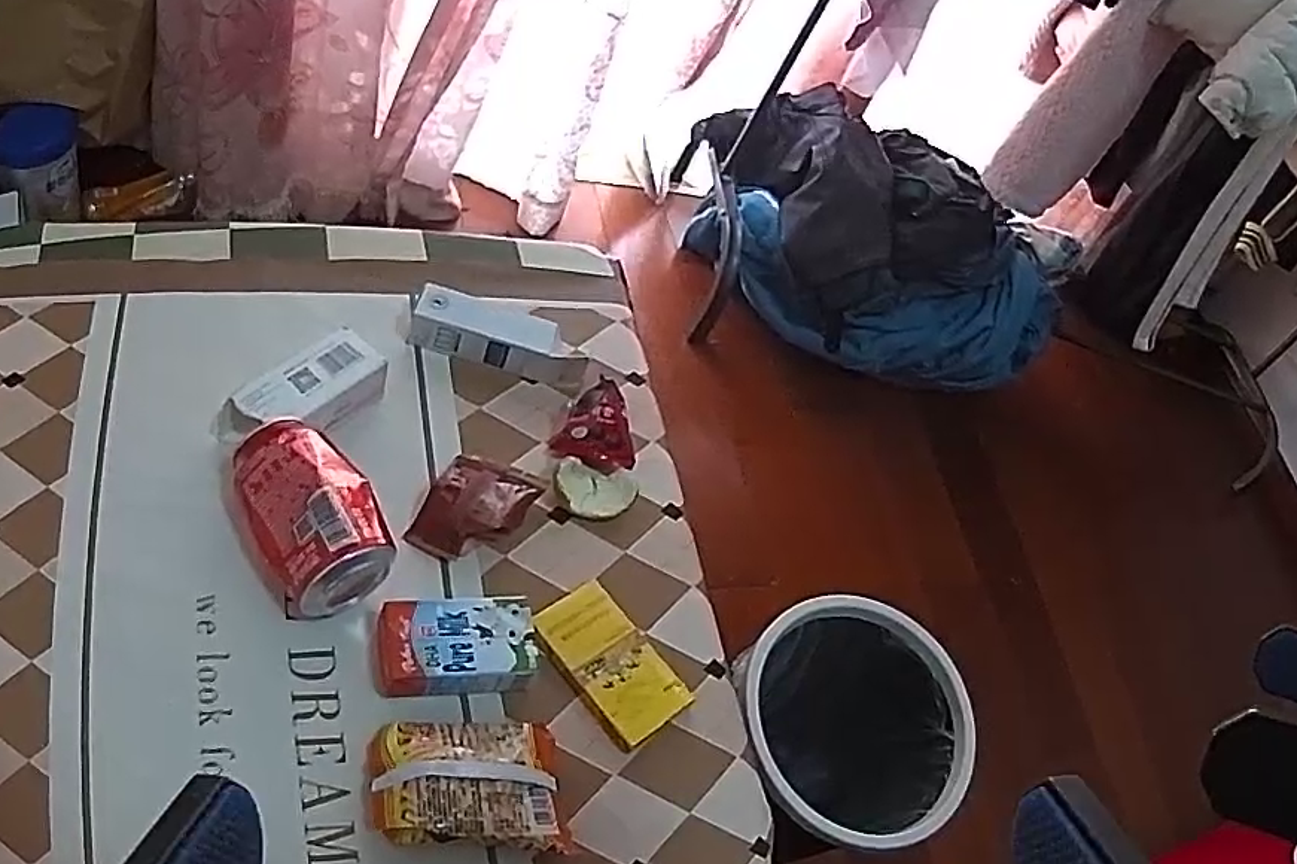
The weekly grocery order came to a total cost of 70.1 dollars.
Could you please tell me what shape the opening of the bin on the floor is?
Round
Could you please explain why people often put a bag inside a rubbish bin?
A bag keeps the bin clean and makes the rubbish easier to take out.
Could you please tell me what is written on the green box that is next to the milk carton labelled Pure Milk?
The box next to that carton is actually yellow, not green.
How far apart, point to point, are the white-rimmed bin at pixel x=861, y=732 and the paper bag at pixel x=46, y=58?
1350 millimetres
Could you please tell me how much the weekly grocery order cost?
The weekly grocery order cost 70.1 dollars.
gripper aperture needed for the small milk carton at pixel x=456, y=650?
53 millimetres
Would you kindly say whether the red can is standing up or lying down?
Lying on its side
